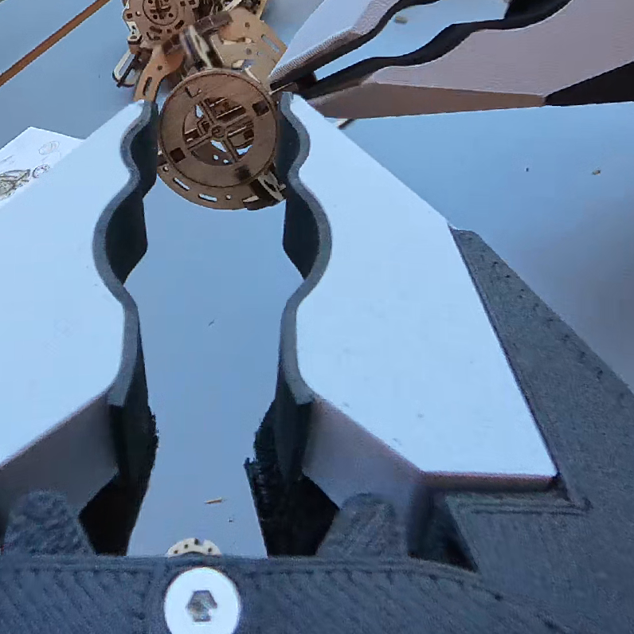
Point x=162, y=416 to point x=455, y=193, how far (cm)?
approximately 16.4 centimetres
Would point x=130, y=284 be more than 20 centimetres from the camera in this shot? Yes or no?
yes
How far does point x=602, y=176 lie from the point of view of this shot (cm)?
approximately 29.4 centimetres
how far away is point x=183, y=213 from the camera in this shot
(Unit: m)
approximately 0.338 metres
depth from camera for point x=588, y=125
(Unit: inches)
approximately 12.4 inches
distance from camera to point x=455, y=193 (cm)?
approximately 30.6 centimetres
